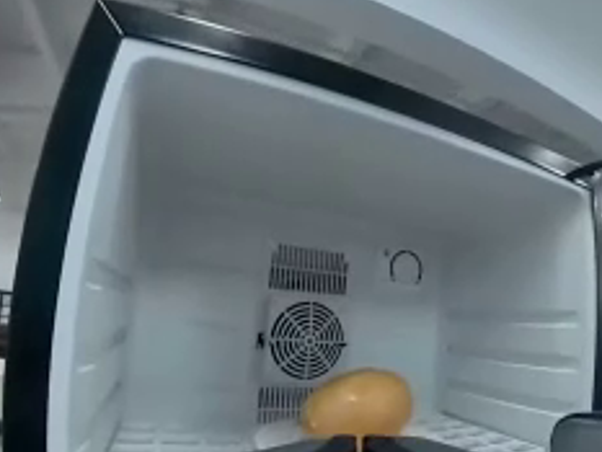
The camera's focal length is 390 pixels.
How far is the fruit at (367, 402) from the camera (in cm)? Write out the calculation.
Actual span ≈ 8.1 cm
Edges: (306, 402), (412, 402)
Apparent span = 412 − 306 = 106 px
Distance from the camera = focal length × actual span ÷ apparent span = 390 × 8.1 ÷ 106 = 29.8 cm
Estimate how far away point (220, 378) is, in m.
0.366
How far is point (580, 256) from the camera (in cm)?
32.3
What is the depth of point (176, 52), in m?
0.184
